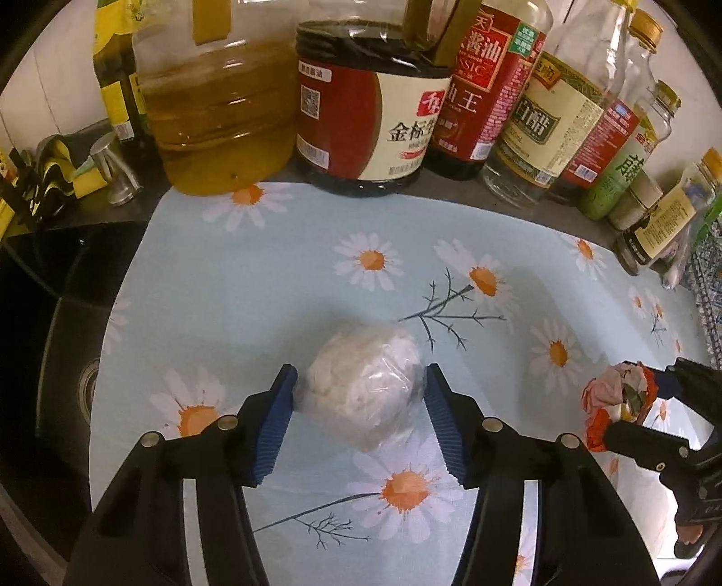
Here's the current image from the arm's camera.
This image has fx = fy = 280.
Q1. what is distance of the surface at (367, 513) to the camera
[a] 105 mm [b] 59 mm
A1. a

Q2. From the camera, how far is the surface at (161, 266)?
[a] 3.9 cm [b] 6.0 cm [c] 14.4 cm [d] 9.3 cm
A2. c

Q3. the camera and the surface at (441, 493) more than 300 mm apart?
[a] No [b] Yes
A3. a

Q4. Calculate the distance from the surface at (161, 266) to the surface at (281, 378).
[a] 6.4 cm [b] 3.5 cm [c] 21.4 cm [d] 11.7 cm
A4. d

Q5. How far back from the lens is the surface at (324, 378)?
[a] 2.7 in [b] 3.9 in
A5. b

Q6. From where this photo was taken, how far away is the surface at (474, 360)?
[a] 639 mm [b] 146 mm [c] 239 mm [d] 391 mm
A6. b

